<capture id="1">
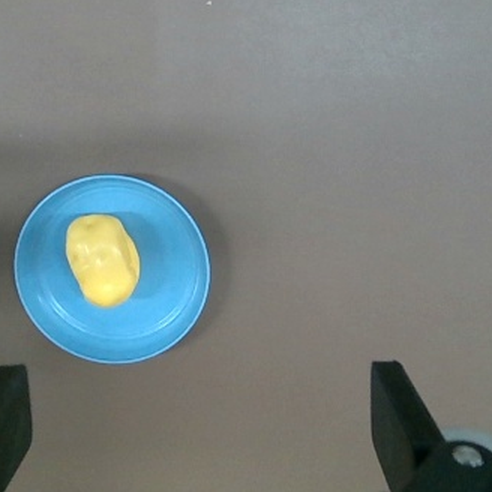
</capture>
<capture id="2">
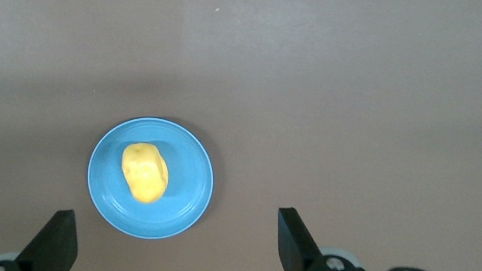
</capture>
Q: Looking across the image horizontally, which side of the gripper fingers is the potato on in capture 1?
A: left
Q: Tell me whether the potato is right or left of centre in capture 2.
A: left
